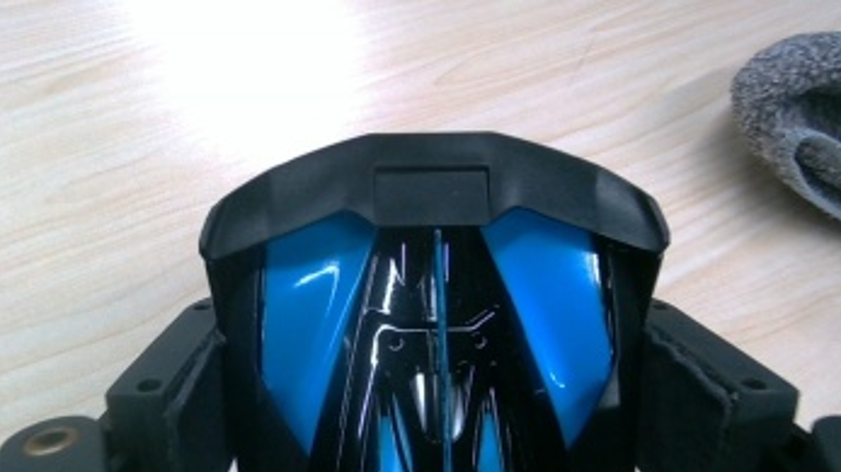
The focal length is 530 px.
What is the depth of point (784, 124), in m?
0.192
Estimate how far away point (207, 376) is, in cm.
7.5
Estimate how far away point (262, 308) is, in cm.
7.9
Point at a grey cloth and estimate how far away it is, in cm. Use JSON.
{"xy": [810, 85], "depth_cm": 19.2}
